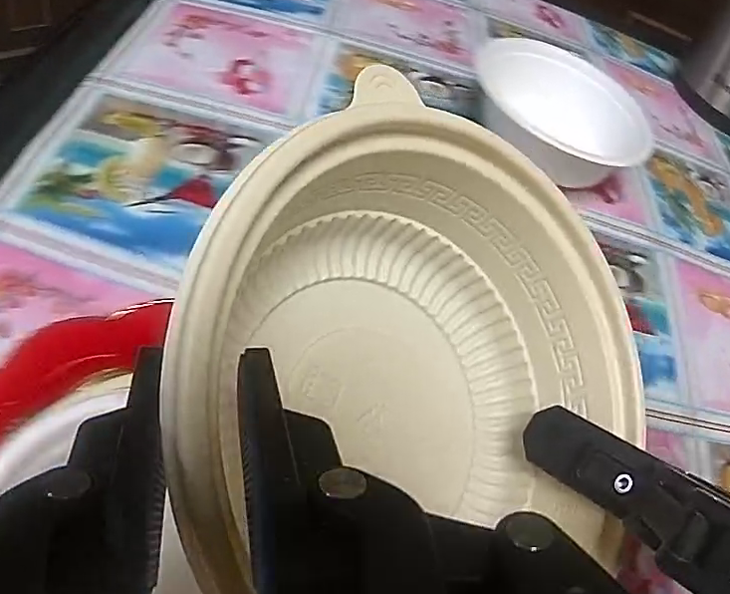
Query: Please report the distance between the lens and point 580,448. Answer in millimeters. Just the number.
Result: 164
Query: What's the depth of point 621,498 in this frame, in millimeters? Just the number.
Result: 152
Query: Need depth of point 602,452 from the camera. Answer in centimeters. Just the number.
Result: 15.9
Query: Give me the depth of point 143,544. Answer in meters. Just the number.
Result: 0.076
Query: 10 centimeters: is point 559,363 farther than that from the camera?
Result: yep
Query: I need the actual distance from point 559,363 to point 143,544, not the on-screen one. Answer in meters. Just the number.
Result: 0.142
